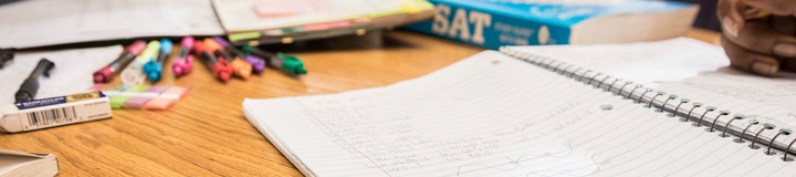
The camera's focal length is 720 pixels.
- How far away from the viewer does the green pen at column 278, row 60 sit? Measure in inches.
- Estimated at 31.2 in.
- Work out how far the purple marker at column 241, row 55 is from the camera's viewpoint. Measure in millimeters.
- 815 mm or so.
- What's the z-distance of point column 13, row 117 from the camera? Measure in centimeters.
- Maybe 57.9 cm.
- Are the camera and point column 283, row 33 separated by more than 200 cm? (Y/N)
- N.
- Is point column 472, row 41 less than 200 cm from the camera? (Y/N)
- Y.
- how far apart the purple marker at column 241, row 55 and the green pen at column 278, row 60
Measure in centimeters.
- 5.1 cm or so.
